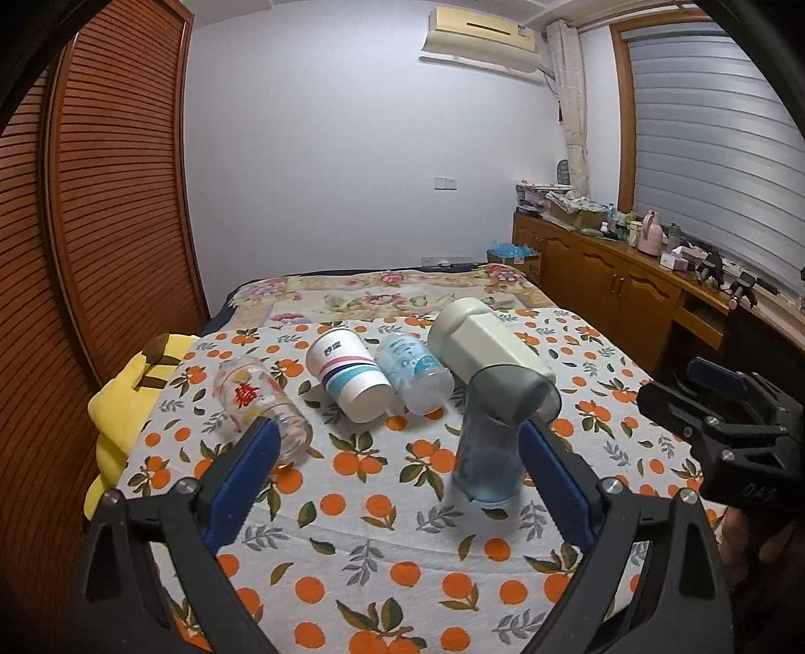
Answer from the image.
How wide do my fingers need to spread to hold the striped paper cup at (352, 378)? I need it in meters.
About 0.058 meters across.
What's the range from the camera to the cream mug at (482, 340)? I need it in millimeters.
The camera is 309 millimeters from the cream mug at (482, 340).
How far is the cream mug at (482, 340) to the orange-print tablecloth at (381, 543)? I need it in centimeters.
Roughly 21.4 centimeters in a straight line.
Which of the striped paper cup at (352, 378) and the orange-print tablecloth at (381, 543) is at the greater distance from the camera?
The striped paper cup is the farther one.
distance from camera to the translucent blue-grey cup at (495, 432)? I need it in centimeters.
Estimated at 18.1 centimeters.
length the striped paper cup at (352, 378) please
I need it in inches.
Around 4.1 inches, longest side.
